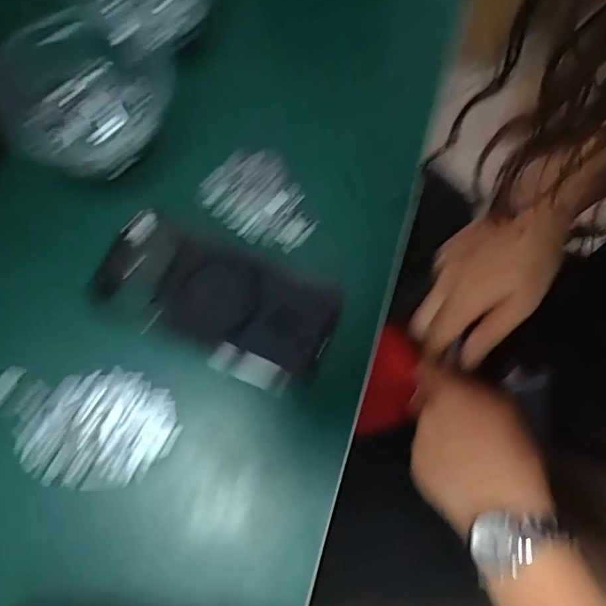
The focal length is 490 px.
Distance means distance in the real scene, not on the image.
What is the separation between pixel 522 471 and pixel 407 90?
74.2 centimetres

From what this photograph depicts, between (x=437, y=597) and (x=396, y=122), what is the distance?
2.442 feet

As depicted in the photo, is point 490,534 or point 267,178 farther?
point 267,178

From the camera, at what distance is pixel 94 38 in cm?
35.7

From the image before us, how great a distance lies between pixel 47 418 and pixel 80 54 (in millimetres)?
253

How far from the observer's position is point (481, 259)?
0.34m

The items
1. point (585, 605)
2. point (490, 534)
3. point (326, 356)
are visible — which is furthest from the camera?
point (326, 356)

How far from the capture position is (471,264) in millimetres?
346

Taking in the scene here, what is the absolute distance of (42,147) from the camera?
0.34m

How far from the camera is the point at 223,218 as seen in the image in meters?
0.35

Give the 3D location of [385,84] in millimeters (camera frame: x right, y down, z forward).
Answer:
(133, -354, 827)

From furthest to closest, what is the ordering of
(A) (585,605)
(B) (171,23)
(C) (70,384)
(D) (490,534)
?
(B) (171,23) > (C) (70,384) > (D) (490,534) > (A) (585,605)

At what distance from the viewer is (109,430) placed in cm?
29.5

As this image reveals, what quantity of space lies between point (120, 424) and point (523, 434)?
0.802ft

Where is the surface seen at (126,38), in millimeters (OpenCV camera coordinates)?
(-129, -192, 367)

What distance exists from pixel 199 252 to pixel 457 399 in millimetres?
196

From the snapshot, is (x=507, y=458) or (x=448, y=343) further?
(x=448, y=343)

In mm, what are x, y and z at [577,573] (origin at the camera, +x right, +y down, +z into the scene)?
(140, 139, 249)

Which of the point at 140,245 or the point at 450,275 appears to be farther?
the point at 450,275

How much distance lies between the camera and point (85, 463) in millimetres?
287

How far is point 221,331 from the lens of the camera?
32.5 cm

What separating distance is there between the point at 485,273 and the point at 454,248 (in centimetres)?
3.7

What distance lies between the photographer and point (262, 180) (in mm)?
362
